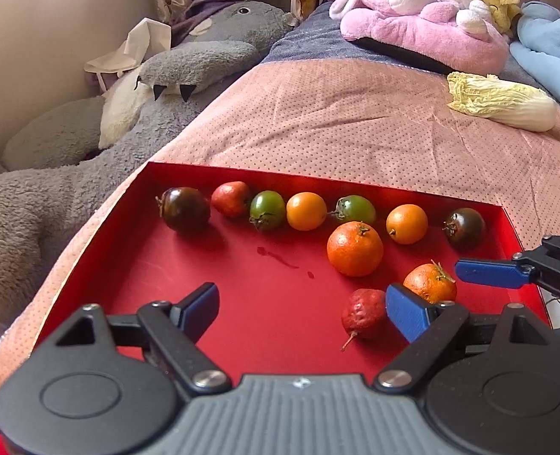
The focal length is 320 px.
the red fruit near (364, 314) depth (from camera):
0.176 m
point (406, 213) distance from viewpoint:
0.235 m
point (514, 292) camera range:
0.206 m
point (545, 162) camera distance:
0.336 m
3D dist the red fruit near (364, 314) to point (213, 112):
0.331 m
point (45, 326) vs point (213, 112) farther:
point (213, 112)
